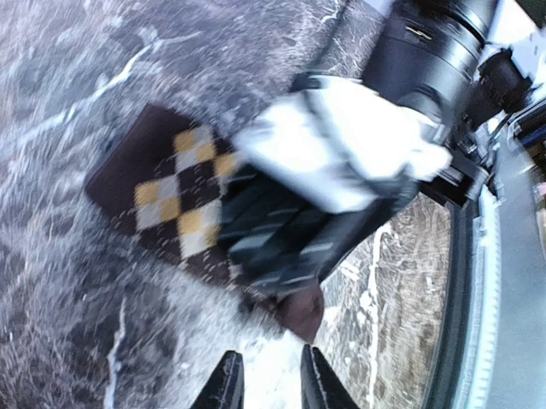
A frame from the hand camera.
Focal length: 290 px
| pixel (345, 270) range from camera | 19.8cm |
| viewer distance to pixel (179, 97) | 19.1cm |
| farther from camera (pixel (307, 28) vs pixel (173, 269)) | pixel (307, 28) |
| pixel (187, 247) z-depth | 15.1cm |
